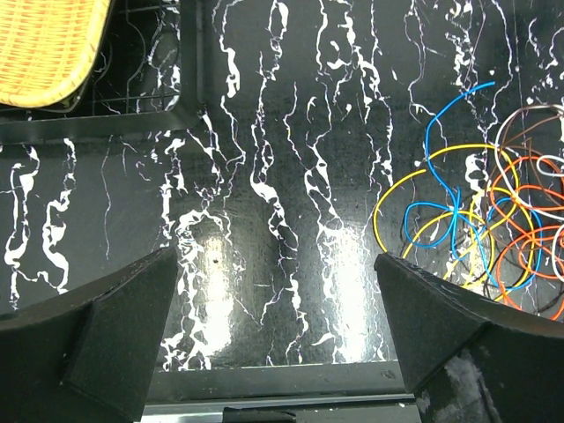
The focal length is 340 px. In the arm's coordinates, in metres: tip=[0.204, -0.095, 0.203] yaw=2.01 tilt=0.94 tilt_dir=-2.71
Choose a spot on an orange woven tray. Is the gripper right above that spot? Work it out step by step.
Orange woven tray: at (49, 37)
Spot straight below the gripper: (280, 248)
Gap right in the picture ≈ -0.215 m
Gap up in the picture ≈ 0.193 m
Picture right, in the arm's axes = (cos(yaw), sin(yaw)) = (cos(2.01), sin(2.01)) = (-0.425, 0.905)
Picture up, in the arm's axes = (-sin(yaw), cos(yaw)) = (-0.905, -0.425)
Move = gap right · picture right + gap up · picture up = -0.215 · (-0.425, 0.905) + 0.193 · (-0.905, -0.425) = (-0.083, -0.277) m
New position = tip + move = (0.204, -0.095) + (-0.083, -0.277) = (0.121, -0.372) m
Distance to move = √((-0.083)² + (-0.277)²) = 0.289 m
Lined up (within 0.02 m)? 0.289 ≥ 0.02, so no
